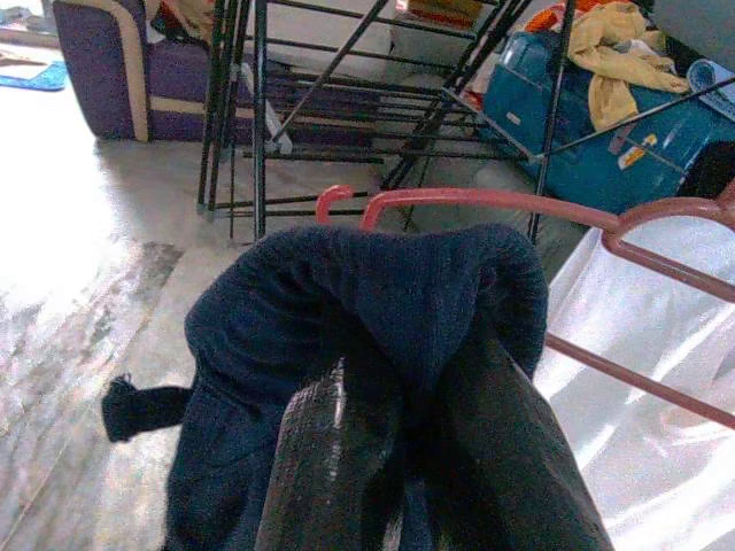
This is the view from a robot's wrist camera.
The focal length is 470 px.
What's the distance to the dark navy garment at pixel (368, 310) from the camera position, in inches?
3
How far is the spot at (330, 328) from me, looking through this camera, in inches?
3
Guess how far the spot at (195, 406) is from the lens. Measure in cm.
10
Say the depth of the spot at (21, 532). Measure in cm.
64
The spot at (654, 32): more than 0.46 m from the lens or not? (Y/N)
Y
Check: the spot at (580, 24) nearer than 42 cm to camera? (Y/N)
N
